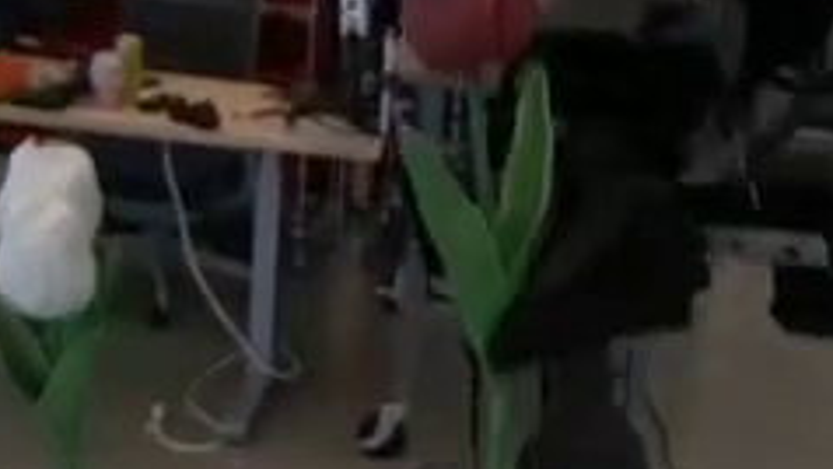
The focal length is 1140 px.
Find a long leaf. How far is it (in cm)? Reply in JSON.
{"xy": [474, 250], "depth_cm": 34.9}
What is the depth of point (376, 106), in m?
2.822
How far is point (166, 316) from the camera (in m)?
3.639
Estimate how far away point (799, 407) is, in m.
3.549
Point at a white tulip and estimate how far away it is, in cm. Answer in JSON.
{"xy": [54, 197], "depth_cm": 42.0}
